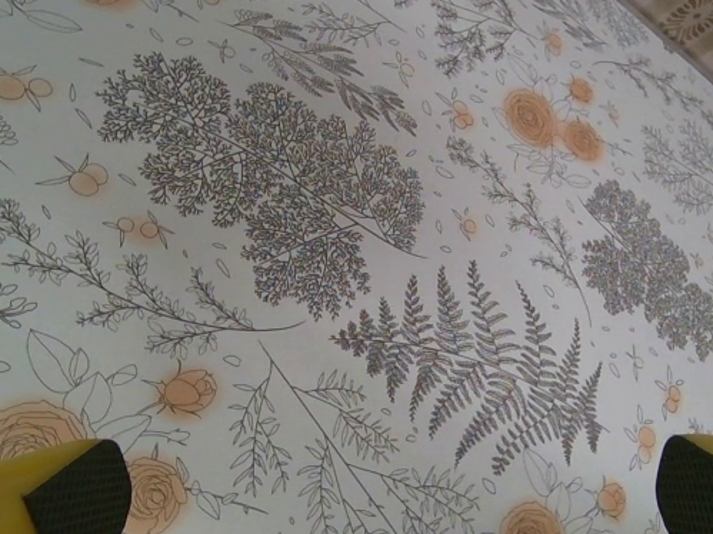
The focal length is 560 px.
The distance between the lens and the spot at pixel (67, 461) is 8 cm.
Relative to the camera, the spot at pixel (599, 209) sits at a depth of 34 cm.
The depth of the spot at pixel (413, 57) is 31 cm.
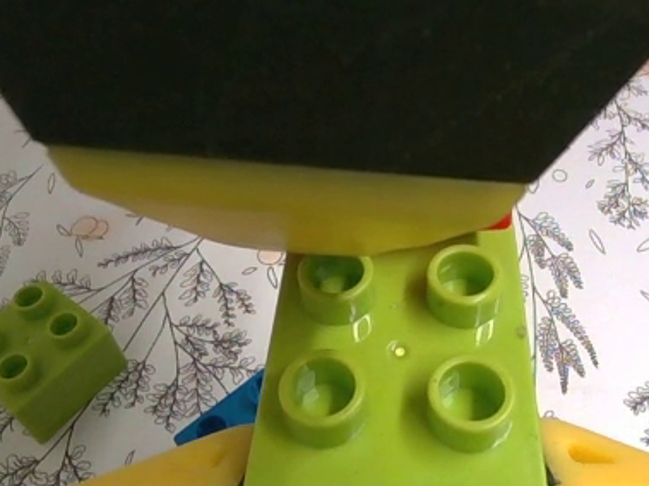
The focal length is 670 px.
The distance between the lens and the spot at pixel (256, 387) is 17 cm.
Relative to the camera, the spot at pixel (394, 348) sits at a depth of 8 cm.
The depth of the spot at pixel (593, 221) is 23 cm.
